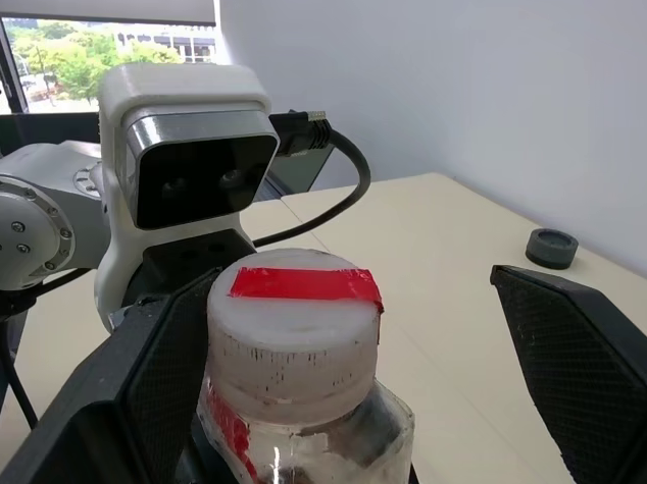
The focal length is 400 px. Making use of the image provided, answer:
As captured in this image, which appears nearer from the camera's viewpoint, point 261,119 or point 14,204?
point 261,119

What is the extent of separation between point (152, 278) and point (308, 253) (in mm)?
59

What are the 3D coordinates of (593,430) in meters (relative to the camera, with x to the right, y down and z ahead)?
(0.045, 0.032, 0.068)

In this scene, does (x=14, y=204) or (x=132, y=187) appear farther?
(x=14, y=204)

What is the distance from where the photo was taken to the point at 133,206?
0.383ft

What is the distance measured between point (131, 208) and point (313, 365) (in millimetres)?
77

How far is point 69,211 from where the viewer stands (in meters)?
0.179

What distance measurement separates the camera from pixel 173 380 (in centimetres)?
7.1

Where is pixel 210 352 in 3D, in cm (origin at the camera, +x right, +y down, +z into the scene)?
(-2.5, 2.4, 8.7)

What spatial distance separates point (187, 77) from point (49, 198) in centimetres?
10.9

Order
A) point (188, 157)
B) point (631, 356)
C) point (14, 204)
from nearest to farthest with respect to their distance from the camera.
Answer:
1. point (631, 356)
2. point (188, 157)
3. point (14, 204)

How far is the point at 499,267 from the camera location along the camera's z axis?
0.334 feet

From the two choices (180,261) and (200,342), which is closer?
(200,342)

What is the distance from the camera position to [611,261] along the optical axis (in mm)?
634

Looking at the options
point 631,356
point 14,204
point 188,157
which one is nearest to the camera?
point 631,356

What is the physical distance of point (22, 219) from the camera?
0.171m

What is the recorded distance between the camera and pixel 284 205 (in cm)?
70.7

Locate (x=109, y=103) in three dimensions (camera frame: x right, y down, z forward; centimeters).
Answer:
(-5.5, -3.6, 10.2)

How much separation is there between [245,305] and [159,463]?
0.033m

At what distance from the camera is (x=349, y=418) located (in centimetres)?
8.9

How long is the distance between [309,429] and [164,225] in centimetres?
8.2

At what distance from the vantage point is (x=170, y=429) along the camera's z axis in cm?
6.9
